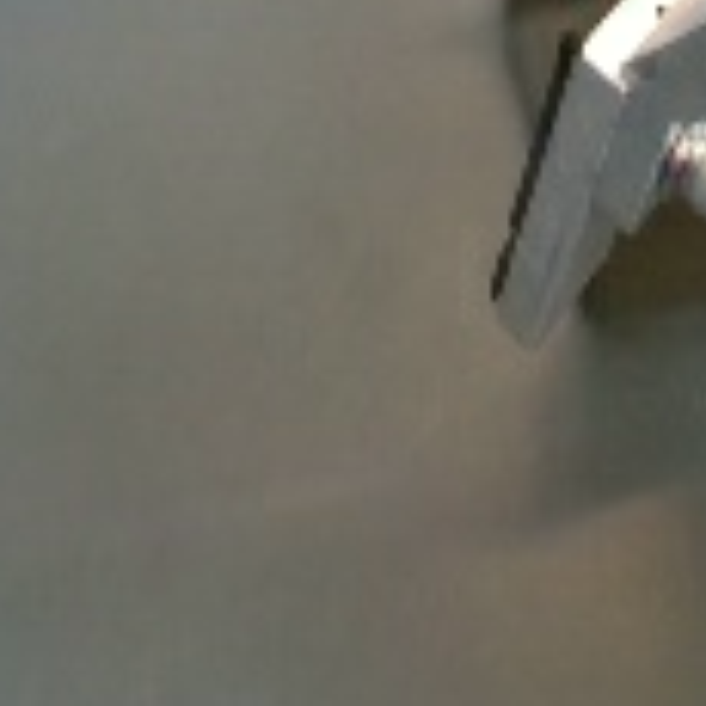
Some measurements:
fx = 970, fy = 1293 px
Checking: how far is the surface at x=316, y=248 from my camera right now? Roughly is fine.
The surface at x=316, y=248 sits 25 cm from the camera.
From the camera's viewpoint, is the surface at x=432, y=58 closer in than the surface at x=285, y=666?
No
Is the camera more than 12 cm away from the surface at x=610, y=426?
Yes
The surface at x=107, y=168 closer than the surface at x=543, y=469?
No
distance camera the surface at x=469, y=9
Roughly is fine.
From the viewpoint of this photo, the surface at x=469, y=9 is 29 cm away.
